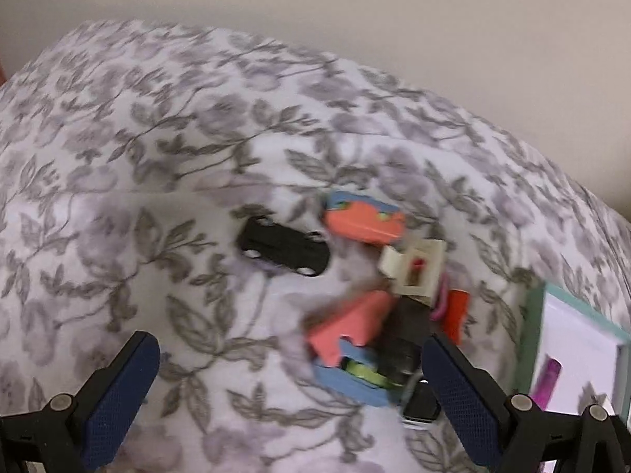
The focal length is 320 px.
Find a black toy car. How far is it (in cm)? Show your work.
Position in the image: (264, 240)
Opposite edges: (241, 231), (329, 259)
Apparent size = sqrt((329 - 241)^2 + (259 - 231)^2) = 92 px
True size ≈ 7.3 cm
Depth = focal length * true size / apparent size = 320 * 7.3 / 92 = 25.4 cm
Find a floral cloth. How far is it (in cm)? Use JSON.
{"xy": [82, 214], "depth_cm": 27.1}
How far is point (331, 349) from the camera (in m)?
0.221
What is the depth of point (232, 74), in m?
0.378
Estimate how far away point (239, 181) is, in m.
0.302
